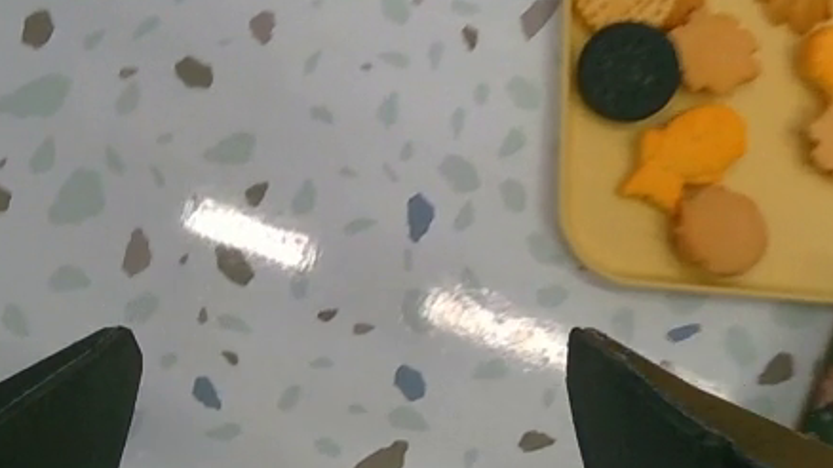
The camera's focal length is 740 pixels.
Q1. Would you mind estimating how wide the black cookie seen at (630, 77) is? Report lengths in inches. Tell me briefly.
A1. The black cookie seen at (630, 77) measures 1.8in across.

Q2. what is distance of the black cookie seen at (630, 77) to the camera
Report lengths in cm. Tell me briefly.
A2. The estimated depth of the black cookie seen at (630, 77) from the camera is 33.4cm.

